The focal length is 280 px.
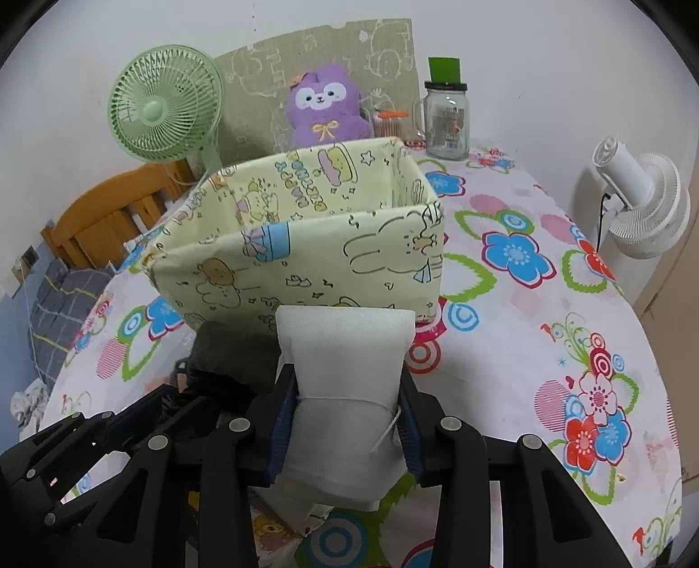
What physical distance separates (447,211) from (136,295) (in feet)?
1.374

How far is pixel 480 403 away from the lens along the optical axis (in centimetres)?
15.1

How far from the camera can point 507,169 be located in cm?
38.7

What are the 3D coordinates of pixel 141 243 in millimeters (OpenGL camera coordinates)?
(-392, 84, -413)

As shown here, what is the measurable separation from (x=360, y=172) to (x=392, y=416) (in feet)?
0.755

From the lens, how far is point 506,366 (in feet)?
0.542

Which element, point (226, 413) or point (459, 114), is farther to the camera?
point (459, 114)

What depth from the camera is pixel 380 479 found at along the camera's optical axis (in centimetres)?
8.5

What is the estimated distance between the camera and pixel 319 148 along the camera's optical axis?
248mm

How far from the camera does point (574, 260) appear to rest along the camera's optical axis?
22.4 cm

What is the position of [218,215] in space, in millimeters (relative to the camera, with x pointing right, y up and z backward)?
(-131, 70, -252)

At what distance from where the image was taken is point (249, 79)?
0.441m

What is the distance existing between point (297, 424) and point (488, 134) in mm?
647

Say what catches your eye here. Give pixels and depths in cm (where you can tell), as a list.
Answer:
- pale yellow fabric bin (301,245): 14.4 cm
- counter (526,353): 16.9 cm
- white foam pack (346,367): 10.3 cm
- glass jar (447,119)
- white fan (638,204)
- purple plush (324,110): 40.5 cm

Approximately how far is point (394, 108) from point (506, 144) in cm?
26.8

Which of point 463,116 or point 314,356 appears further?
point 463,116

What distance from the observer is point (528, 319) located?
188 mm
